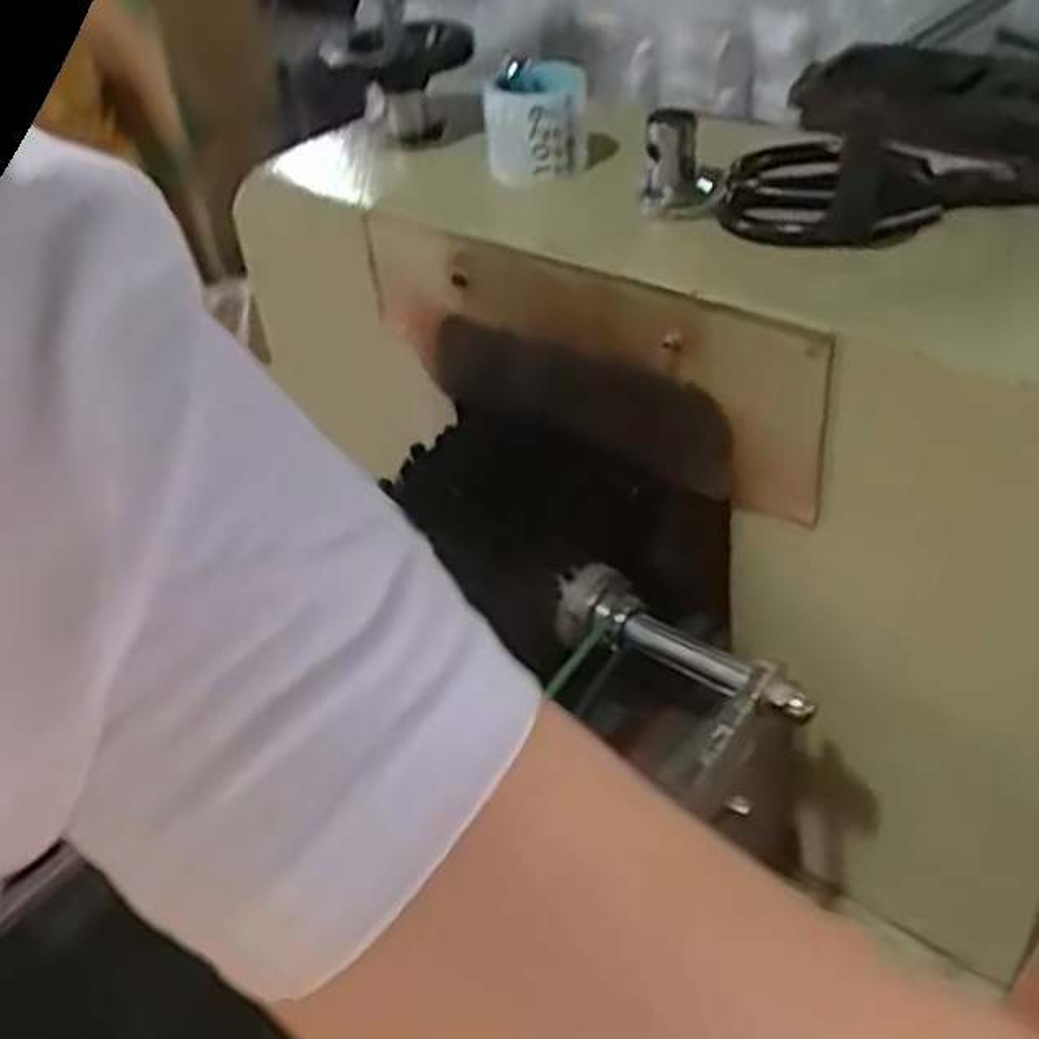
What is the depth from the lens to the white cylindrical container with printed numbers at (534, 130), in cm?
66.6
